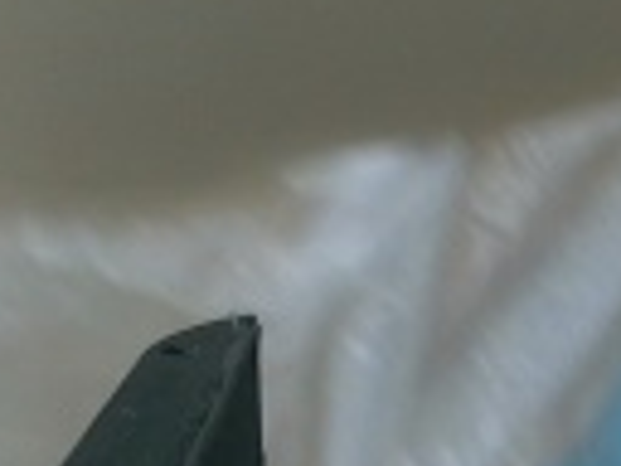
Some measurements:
For this photo, is the point at (x=487, y=342) or the point at (x=65, y=118) closer to the camera?
Answer: point at (x=65, y=118)
Work out which of the point at (x=201, y=463) and the point at (x=133, y=196) is closer to the camera.
Answer: point at (x=201, y=463)
What distance separates the point at (x=424, y=152) from the camera (centimeters)? Number only.
Answer: 14.1
How far does the point at (x=443, y=128) lie from the point of view of this shot (centimeters)? Number only.
Answer: 14.2
Quick one: depth of the point at (x=211, y=279) (centimeters)? Number only.
Answer: 14.2
Find the real distance, not the image one, between the point at (x=443, y=128) and the point at (x=424, y=152). Measure in centimeters. Number only.
Answer: 0.4
The point at (x=65, y=118) to the point at (x=201, y=463), how far (centimeters)? Number only.
Answer: 5.9
